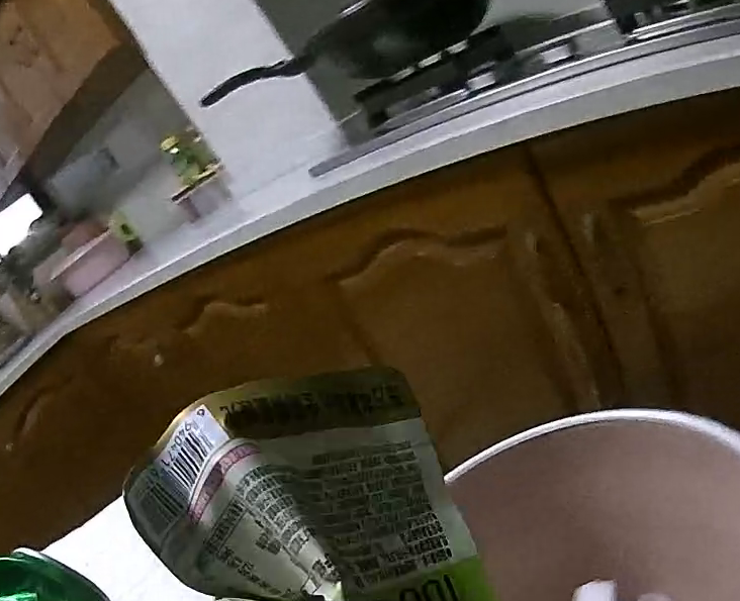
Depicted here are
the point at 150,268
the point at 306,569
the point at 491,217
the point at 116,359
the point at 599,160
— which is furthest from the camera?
the point at 116,359

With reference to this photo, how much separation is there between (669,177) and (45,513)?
1523 mm

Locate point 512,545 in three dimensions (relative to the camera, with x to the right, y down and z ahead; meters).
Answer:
(0.077, 0.127, 0.304)

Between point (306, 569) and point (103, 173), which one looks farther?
point (103, 173)

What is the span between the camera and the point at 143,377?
1.40 meters

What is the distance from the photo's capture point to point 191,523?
123 mm

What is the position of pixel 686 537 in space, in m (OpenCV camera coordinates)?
(0.165, 0.112, 0.272)

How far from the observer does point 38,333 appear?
1.74 meters

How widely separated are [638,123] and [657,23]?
21.5 centimetres

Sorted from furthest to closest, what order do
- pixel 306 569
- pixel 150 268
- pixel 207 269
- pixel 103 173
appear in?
pixel 103 173 → pixel 150 268 → pixel 207 269 → pixel 306 569

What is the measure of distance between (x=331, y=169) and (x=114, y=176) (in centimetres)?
134.2

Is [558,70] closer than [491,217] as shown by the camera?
Yes

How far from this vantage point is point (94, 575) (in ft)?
1.48

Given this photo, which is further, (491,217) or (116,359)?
(116,359)

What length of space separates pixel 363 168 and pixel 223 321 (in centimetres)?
47.4

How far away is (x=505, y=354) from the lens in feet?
2.65

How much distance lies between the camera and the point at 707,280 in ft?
1.96

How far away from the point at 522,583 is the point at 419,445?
0.722 ft

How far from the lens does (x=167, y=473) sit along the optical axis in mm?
127

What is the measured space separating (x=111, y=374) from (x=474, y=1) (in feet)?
3.98

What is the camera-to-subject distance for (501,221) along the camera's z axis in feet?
2.30

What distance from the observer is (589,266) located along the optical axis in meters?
0.67

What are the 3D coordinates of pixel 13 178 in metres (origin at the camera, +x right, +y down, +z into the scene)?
(-1.107, -0.451, 1.736)
